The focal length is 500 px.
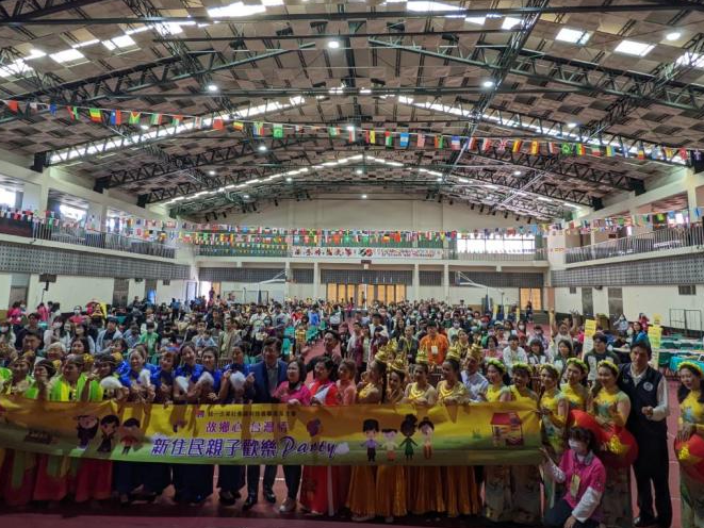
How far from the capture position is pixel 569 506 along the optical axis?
4.02 m

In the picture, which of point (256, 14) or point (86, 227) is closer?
point (256, 14)

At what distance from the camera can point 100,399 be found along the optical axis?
4732 mm

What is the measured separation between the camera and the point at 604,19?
10.2m

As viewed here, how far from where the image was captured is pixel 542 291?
31.5 m

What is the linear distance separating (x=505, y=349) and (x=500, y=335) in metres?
1.29

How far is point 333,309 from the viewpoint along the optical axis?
70.8 feet

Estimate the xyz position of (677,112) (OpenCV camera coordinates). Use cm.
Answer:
(938, -440, 1421)

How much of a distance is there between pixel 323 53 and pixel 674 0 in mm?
8338

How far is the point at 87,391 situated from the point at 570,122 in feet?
54.5

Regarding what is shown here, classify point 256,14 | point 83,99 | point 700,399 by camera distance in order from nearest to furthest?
point 700,399
point 256,14
point 83,99

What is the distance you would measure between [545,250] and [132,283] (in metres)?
23.9

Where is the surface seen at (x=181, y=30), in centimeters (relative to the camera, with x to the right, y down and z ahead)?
(-413, -567, 1169)

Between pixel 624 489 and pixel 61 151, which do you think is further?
pixel 61 151

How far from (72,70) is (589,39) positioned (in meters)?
13.0

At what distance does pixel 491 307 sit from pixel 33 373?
2640 centimetres

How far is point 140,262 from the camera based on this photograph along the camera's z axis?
26439 millimetres

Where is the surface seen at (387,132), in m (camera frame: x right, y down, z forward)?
(0.95, -3.59, 13.37)

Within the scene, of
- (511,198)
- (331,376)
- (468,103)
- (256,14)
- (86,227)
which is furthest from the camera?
(511,198)

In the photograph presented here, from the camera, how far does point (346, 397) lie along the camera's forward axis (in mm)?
4651

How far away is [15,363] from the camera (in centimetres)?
486

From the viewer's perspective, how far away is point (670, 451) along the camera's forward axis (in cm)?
687

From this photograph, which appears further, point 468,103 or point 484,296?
point 484,296
